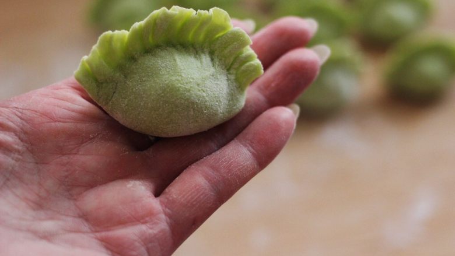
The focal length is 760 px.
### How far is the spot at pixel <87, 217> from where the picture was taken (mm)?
around 292 millimeters

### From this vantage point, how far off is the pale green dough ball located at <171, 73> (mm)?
around 301 millimeters

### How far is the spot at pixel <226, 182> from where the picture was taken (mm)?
around 305 millimeters

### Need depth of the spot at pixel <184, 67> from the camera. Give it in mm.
around 303 millimeters

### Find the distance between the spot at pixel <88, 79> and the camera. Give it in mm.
around 302 millimeters

